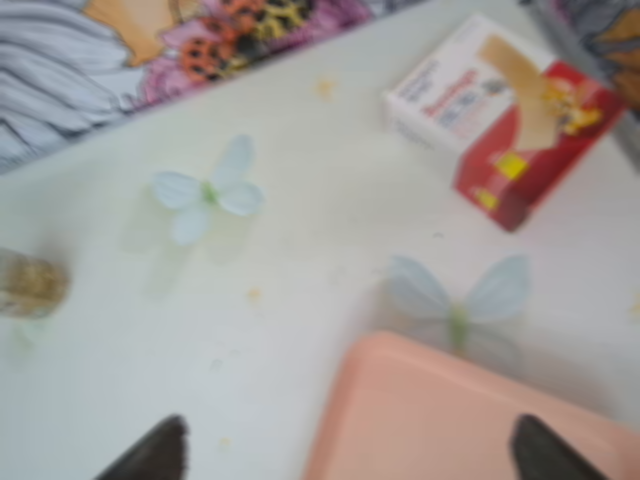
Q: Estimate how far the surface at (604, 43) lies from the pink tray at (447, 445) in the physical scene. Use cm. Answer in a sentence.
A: I'd say 38.0 centimetres.
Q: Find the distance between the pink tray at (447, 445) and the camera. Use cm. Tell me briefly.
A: Somewhere near 21.6 centimetres.
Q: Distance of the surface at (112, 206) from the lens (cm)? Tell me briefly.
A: Estimated at 35.2 centimetres.
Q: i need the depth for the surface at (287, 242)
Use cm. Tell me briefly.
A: 29.1 centimetres or so.
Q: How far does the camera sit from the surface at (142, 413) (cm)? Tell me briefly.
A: Close to 27.8 centimetres.
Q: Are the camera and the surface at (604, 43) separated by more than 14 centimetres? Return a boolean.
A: True
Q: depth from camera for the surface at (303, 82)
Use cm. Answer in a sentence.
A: It's about 33.8 centimetres away.
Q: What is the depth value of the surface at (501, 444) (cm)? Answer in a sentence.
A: I'd estimate 20.8 centimetres.
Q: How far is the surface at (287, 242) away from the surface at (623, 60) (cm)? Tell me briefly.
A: Roughly 35.5 centimetres in a straight line.
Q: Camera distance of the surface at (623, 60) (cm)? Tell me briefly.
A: Estimated at 29.2 centimetres.
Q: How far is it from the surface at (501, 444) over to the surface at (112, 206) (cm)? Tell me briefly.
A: Estimated: 38.6 centimetres.
